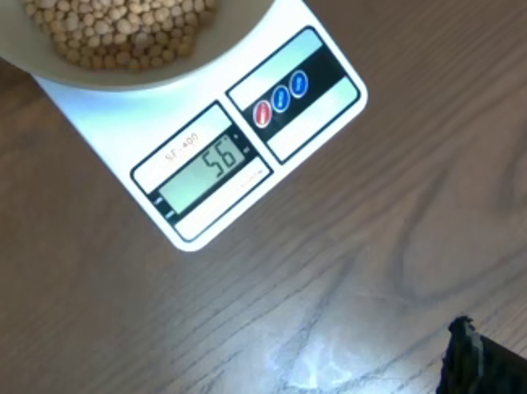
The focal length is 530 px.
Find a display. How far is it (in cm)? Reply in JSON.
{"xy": [219, 159], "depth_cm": 31.1}
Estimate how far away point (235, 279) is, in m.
0.324
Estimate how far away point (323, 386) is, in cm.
32.4
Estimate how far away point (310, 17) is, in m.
0.317
